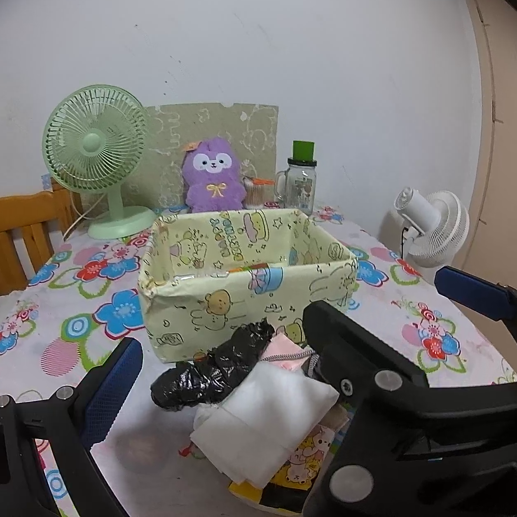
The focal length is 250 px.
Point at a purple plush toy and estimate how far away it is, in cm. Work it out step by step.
Position in the image: (211, 168)
Edge pixels: (184, 179), (240, 171)
Size in the image = √((240 − 184)² + (179 − 171)²) = 57 px
Real size ≈ 13.3 cm
Distance = focal length × real size / size in the image = 250 × 13.3 / 57 = 58.3 cm
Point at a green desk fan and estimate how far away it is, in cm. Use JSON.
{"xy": [94, 136], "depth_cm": 34.5}
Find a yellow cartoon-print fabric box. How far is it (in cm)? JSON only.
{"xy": [197, 294], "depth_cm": 18.6}
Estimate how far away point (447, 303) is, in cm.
30.6
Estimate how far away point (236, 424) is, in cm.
14.3
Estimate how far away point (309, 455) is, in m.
0.136
